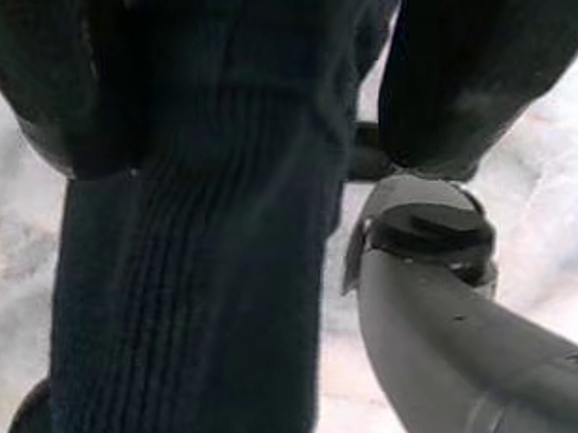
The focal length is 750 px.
Prompt: Quick sanity check: the knit @ (198, 251) more than 200 millimeters out from the camera? Return a boolean.
Response: False

Prompt: What depth would a depth sensor at the camera report for the spot at pixel (260, 373) in mm? No need to be exact.
Response: ~77 millimeters.

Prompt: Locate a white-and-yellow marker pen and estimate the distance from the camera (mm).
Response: Not in frame.

Prompt: Tell which is farther away: the spot at pixel (484, 283) or the spot at pixel (226, 415).
Response: The spot at pixel (484, 283).

